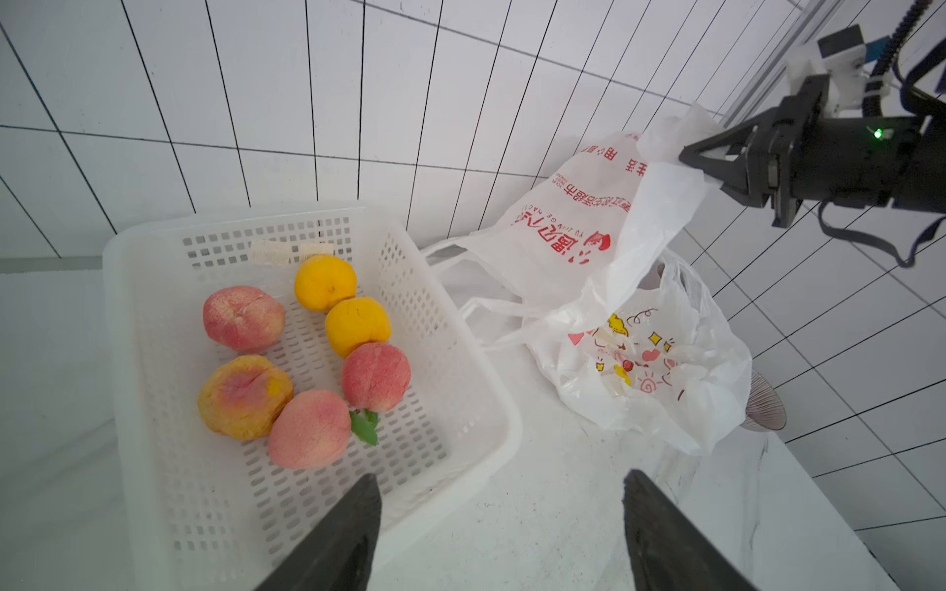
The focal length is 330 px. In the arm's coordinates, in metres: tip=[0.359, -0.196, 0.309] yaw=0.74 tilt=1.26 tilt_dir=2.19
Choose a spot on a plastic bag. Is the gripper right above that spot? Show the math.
Plastic bag: at (563, 230)
Spot straight below the gripper: (374, 589)
Gap right in the image ≈ 0.169 m
Gap up in the image ≈ 0.374 m
Image right, in the arm's axes = (cos(yaw), sin(yaw)) = (cos(0.74), sin(0.74)) = (0.738, 0.674)
Image up, in the arm's axes = (-sin(yaw), cos(yaw)) = (-0.674, 0.738)
Move = gap right × image right + gap up × image up = 0.169 × (0.738, 0.674) + 0.374 × (-0.674, 0.738) = (-0.127, 0.390) m
New position = tip + move = (0.359, -0.196) + (-0.127, 0.390) = (0.232, 0.194) m
Length of the move = √((-0.127)² + 0.390²) = 0.410 m
Lined up (within 0.02 m)? 0.410 ≥ 0.02, so no
